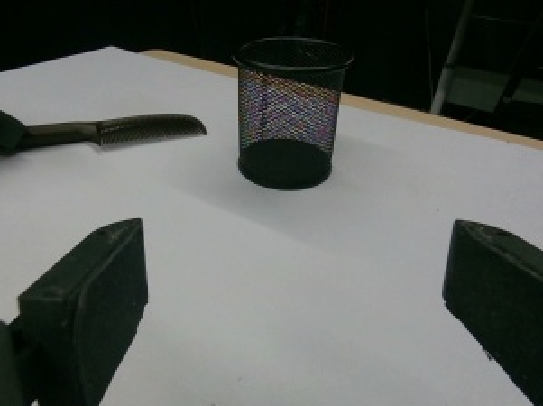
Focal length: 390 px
Input: Were the comb seen at (x=123, y=129) swapped with the cup seen at (x=291, y=112), would the comb seen at (x=123, y=129) move toward the left side of the frame?
Output: no
Input: Sweeping a sheet leftward across the whole view, which ends up covered first: the cup seen at (x=291, y=112) or the comb seen at (x=123, y=129)?
Output: the cup
